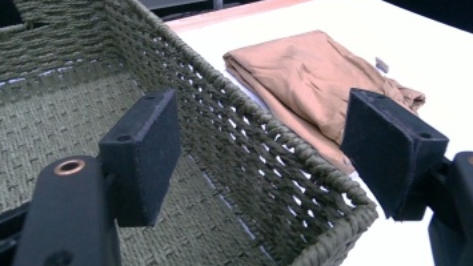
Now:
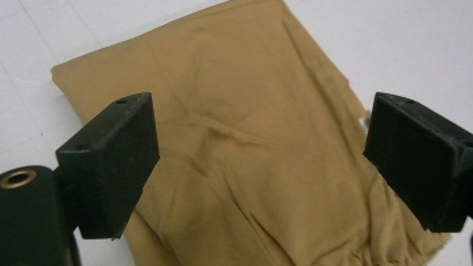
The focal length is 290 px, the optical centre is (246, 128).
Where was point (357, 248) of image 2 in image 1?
hidden
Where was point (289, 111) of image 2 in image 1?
[338, 68]
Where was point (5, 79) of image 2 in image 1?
hidden
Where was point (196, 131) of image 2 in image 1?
[298, 62]
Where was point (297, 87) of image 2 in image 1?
[340, 61]
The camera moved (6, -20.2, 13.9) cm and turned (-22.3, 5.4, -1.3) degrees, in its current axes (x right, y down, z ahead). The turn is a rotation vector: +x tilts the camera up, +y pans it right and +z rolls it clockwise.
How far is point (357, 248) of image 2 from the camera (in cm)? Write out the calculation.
Same point in image 1: hidden, so can't triangulate
Depth by eye ≈ 14.1 cm
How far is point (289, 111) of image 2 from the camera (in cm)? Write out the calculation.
Same point in image 1: (338, 68)
Lens distortion: small
Corrected for the turn = (338, 68) rotated by (22.3, -5.4, 1.3) degrees = (325, -61)
Parallax in y = -61 − 111 = -172 px
Pixels from centre = -61 − 128 = -189 px
Depth = (focal length × move down − pixels from centre × move ahead) ÷ parallax = (290 × (-20.2) − (-189) × 13.9) ÷ (-172) = (-5858 − (-2627.1)) ÷ (-172) = -3230.9 ÷ (-172) = 18.8 cm
